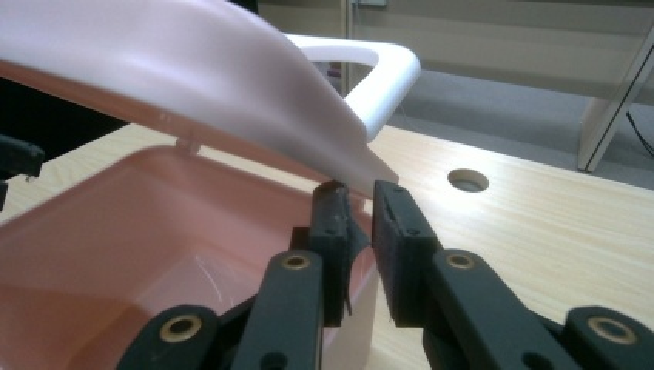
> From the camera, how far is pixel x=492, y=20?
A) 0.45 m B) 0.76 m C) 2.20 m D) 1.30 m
D
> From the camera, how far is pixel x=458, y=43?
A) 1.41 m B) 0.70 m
A
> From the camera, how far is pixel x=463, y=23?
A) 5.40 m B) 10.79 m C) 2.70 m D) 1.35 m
D
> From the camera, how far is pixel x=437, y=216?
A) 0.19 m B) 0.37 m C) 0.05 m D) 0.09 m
B
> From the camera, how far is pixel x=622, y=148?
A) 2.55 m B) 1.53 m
B
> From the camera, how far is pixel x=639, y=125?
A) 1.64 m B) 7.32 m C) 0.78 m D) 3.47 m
A
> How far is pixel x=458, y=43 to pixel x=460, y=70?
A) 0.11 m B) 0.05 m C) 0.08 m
A
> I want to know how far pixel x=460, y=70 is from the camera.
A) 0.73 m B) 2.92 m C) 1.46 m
C
